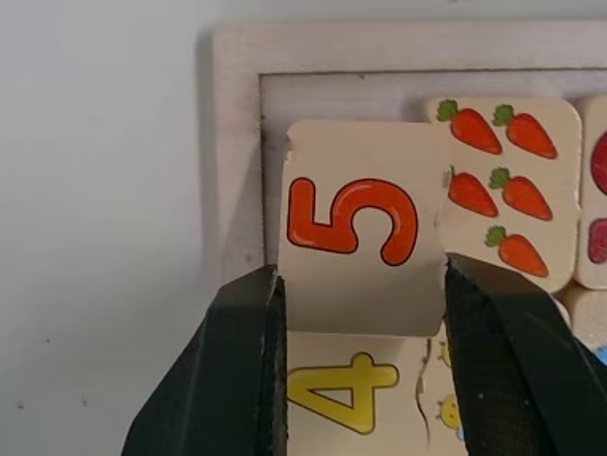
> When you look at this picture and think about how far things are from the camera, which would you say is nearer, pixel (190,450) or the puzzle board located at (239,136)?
That's pixel (190,450).
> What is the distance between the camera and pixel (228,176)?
It's roughly 11.3 centimetres from the lens.
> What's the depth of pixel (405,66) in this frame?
11.0 centimetres from the camera.
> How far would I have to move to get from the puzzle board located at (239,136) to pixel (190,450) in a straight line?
Approximately 6.3 centimetres.
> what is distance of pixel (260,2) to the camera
10.9 centimetres, roughly.
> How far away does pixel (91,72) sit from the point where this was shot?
Pixel (91,72) sits about 11.0 centimetres away.
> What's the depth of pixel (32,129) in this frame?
That's 11.2 centimetres.
